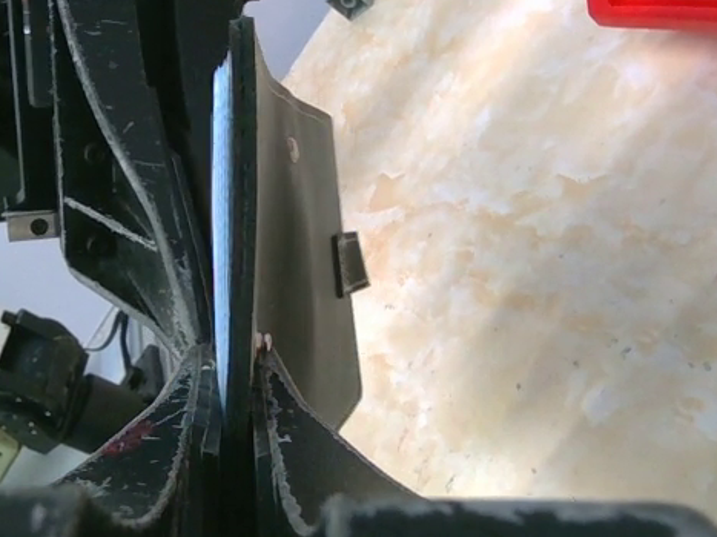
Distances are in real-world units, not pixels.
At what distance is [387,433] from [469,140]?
0.169m

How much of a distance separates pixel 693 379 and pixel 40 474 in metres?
0.745

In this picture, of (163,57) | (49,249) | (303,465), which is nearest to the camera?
(303,465)

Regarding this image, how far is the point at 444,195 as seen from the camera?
38.1 centimetres

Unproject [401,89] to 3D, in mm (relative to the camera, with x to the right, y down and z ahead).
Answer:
(29, -127, 479)

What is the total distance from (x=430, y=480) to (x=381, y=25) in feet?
1.313

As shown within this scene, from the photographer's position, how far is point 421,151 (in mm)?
422

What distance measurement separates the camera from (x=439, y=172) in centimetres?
39.5

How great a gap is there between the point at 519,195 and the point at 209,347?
0.754 ft

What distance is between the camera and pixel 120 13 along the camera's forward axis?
0.173 m

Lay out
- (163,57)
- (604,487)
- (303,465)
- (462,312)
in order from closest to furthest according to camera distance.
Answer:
1. (303,465)
2. (163,57)
3. (604,487)
4. (462,312)

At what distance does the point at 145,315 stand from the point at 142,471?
114 mm

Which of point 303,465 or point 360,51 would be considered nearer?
point 303,465

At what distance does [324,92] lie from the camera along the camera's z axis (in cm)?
59.2

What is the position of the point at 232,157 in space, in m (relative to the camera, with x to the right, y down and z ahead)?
(-0.023, -0.020, 0.118)

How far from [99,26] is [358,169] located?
31.4cm

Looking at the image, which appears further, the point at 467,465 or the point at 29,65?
the point at 467,465

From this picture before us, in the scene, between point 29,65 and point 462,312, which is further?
point 462,312

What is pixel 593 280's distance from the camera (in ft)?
0.910

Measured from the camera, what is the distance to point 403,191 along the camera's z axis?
1.370ft

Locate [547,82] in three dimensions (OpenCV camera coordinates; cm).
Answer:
(9.5, -9.6, 35.8)

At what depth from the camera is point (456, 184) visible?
377mm

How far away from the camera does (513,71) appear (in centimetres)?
38.4
